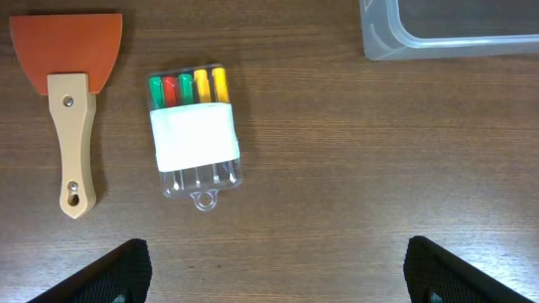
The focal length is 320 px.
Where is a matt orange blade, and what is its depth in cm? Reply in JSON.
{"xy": [66, 44], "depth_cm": 28.3}
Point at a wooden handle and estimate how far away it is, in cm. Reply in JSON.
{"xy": [72, 101], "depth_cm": 28.4}
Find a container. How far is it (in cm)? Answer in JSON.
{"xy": [196, 141], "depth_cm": 27.6}
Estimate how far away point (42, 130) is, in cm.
29.8
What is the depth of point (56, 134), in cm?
29.8
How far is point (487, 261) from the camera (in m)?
0.319
